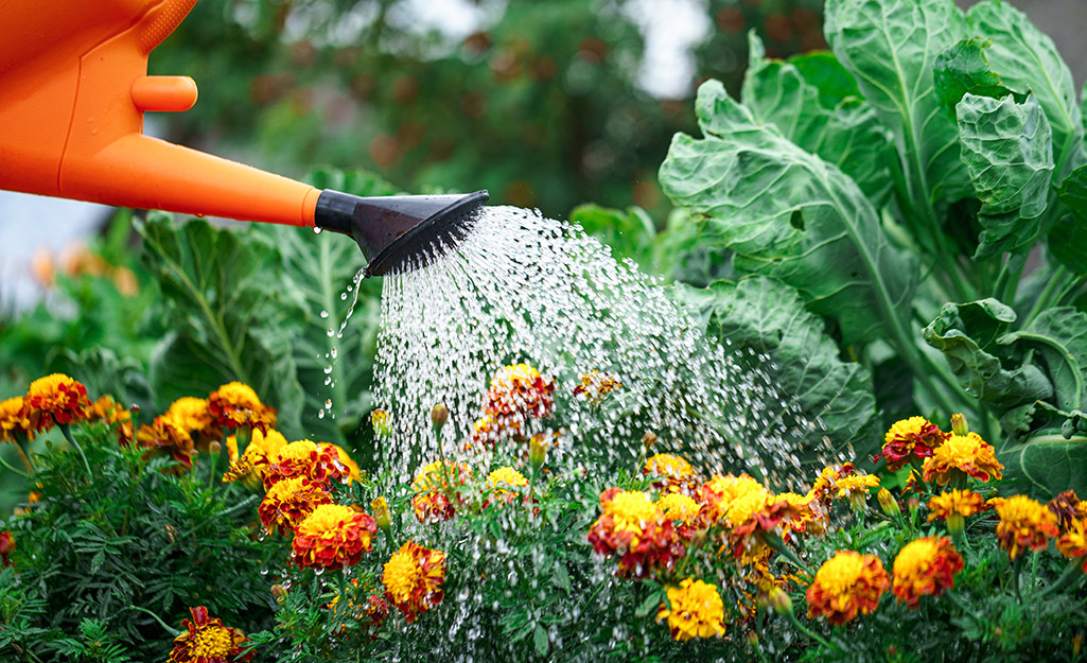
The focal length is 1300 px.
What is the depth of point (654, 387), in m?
0.83
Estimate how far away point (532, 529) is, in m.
0.68
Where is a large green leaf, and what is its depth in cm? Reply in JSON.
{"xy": [321, 296], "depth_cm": 112.3}
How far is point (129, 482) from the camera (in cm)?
77.8
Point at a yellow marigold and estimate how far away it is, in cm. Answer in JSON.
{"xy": [333, 537], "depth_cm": 66.8}
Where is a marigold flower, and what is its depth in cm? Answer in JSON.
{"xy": [635, 533], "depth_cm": 63.7}
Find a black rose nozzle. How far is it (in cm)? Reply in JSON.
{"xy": [399, 226], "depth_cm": 73.5}
